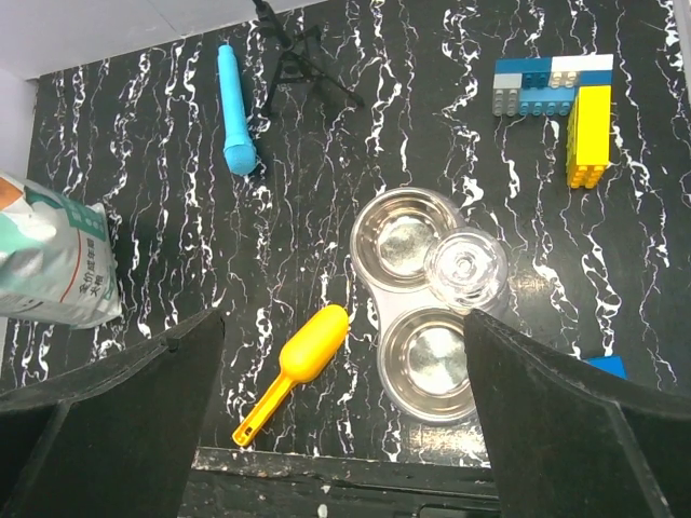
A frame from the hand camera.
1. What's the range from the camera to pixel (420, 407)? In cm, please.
Close to 49.5 centimetres.
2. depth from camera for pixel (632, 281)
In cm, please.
Pixel (632, 281) sits about 49.2 centimetres away.
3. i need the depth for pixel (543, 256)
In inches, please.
20.7 inches.
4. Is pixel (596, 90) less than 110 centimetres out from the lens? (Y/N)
Y
